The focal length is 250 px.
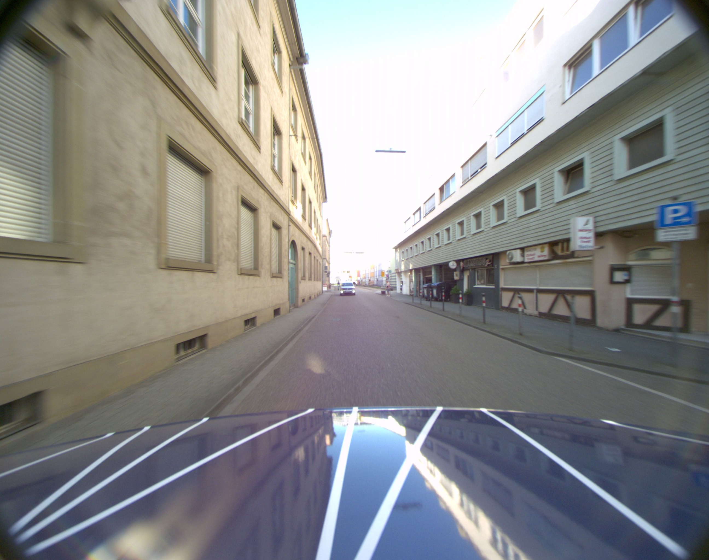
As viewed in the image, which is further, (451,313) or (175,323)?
(451,313)

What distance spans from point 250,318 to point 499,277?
37.8 ft

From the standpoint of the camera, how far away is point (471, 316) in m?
11.4

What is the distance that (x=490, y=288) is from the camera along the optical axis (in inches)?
527

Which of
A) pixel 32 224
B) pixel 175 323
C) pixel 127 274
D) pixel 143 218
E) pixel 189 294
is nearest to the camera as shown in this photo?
pixel 32 224

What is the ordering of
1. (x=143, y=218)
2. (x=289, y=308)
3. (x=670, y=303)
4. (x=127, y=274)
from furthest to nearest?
(x=289, y=308) > (x=670, y=303) > (x=143, y=218) > (x=127, y=274)

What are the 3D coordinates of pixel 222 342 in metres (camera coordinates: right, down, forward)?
(-3.19, 1.42, 5.97)

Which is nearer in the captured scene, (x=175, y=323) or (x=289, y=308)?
(x=175, y=323)

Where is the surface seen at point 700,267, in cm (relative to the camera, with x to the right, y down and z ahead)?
(867, -39, 628)

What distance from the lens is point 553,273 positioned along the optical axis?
30.5 ft

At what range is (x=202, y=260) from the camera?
5379 millimetres

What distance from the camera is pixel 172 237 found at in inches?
181

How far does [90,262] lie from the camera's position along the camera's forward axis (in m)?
2.98

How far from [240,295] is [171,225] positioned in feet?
9.31

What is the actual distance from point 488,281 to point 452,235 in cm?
458

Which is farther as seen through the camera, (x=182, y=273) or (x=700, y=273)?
(x=700, y=273)

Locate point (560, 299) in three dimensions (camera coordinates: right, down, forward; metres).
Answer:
(7.29, 0.60, 8.86)

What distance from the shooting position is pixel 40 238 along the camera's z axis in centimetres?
258

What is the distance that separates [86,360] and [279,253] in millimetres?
8309

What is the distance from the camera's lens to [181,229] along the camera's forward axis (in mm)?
4844

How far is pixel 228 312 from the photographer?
20.6 feet

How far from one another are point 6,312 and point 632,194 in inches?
447

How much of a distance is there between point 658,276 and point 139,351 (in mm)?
11940
